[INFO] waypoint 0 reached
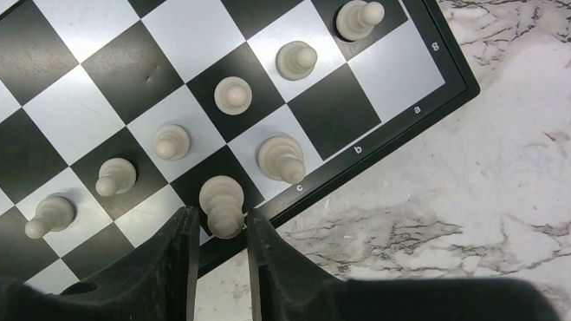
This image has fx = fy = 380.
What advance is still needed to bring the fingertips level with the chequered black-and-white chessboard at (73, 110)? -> Around 41 mm to go.
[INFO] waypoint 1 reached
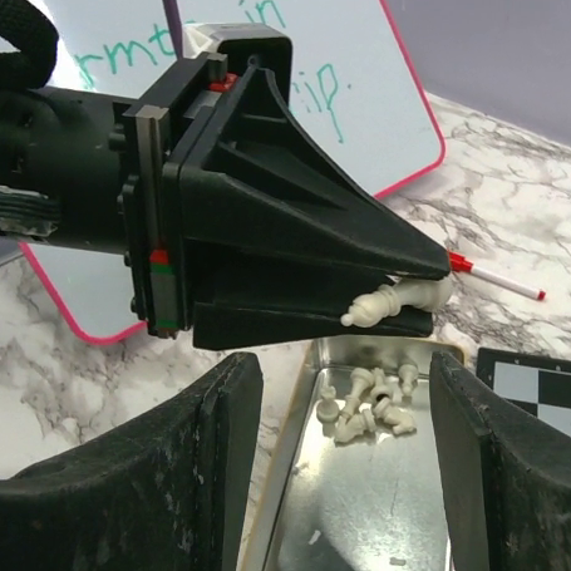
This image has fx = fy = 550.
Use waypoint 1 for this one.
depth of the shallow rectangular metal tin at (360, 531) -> Its depth is about 351 mm.
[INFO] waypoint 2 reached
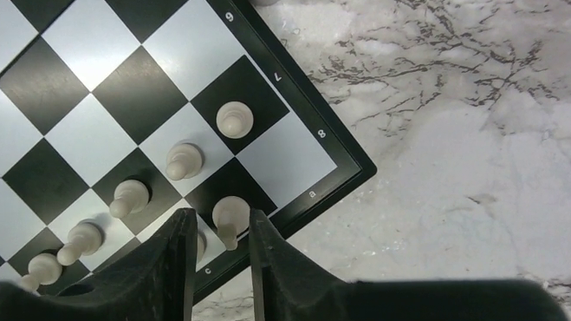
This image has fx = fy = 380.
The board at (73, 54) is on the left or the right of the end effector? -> I'm going with left.
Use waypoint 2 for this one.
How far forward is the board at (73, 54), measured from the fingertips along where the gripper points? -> Roughly 62 mm.
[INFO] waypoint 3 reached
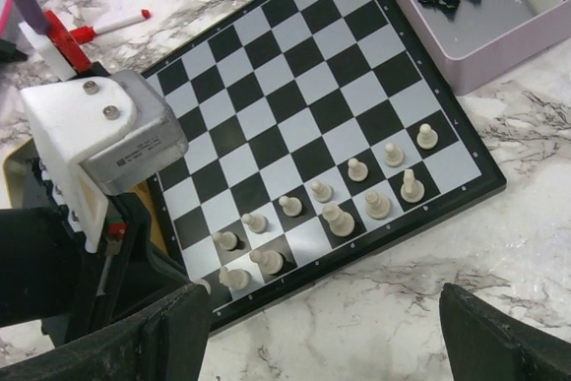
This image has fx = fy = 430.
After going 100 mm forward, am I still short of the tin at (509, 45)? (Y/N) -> Y
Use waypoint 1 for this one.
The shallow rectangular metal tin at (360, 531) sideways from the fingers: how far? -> Close to 5 mm right.
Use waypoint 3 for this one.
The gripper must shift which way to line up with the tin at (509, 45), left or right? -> Confirmed: right.
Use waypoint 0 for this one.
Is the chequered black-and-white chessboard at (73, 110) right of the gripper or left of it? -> For the chequered black-and-white chessboard at (73, 110), it's left.
